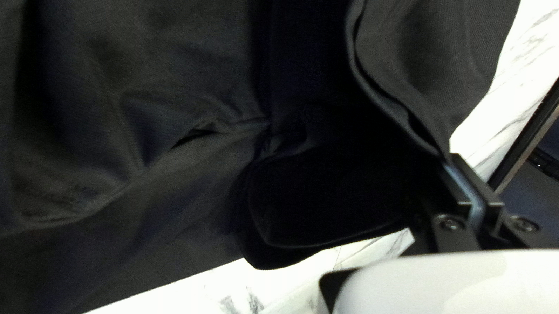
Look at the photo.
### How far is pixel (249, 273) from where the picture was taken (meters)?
It's about 0.289 meters away.

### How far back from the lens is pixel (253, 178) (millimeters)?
Depth: 189 millimeters.

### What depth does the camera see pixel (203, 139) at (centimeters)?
Looks like 15.8 centimeters.

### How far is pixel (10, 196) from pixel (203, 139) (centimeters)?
Just about 7.5 centimeters.

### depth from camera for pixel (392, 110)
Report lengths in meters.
Estimated at 0.138 meters.

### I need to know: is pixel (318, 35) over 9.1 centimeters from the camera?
Yes

